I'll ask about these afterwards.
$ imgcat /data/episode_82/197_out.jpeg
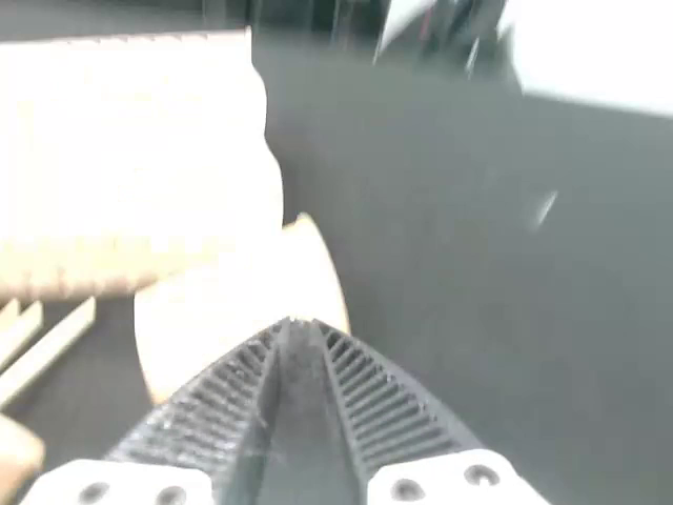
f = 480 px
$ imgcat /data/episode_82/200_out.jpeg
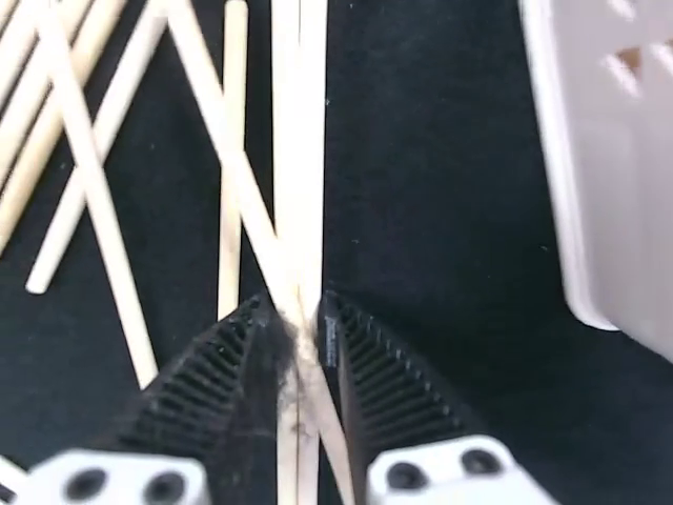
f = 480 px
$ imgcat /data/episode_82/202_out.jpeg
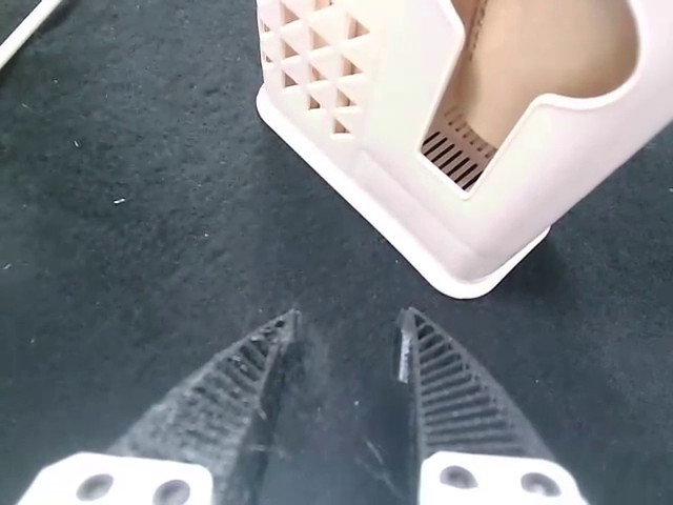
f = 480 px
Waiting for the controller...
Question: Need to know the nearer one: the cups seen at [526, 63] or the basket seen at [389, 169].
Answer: the cups

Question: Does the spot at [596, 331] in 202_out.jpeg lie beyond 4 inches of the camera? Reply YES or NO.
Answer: YES

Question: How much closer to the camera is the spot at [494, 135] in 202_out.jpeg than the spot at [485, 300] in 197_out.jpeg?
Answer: 6 inches

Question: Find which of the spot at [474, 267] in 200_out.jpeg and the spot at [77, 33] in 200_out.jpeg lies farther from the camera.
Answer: the spot at [474, 267] in 200_out.jpeg

